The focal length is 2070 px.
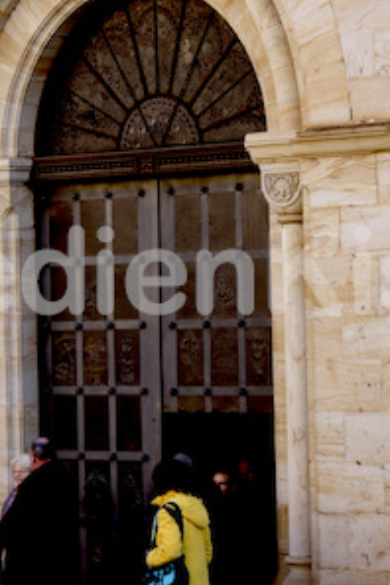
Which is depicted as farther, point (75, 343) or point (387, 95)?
point (75, 343)

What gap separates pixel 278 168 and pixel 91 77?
196 centimetres

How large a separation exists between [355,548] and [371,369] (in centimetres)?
96

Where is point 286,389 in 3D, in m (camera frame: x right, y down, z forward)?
(0.51, 0.54, 11.60)

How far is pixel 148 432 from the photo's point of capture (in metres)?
12.6

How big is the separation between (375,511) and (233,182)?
244 centimetres

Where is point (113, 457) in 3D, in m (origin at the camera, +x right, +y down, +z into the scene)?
(-0.50, 1.02, 12.75)

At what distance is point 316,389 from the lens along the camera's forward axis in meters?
11.2

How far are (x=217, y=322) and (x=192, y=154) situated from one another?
3.37ft

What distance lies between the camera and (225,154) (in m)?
12.4

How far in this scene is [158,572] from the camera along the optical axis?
1053cm

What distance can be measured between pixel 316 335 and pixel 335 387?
1.01ft

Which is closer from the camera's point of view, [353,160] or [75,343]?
[353,160]

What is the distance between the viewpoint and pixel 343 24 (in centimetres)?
1105

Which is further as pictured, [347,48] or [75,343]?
[75,343]

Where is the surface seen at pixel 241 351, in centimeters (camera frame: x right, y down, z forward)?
(27, 35, 1227)

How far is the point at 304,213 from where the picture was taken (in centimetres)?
1133

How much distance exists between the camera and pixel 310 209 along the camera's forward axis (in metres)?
11.2

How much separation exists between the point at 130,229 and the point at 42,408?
1.30 m

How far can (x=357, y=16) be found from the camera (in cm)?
1100

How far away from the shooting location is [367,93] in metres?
11.0
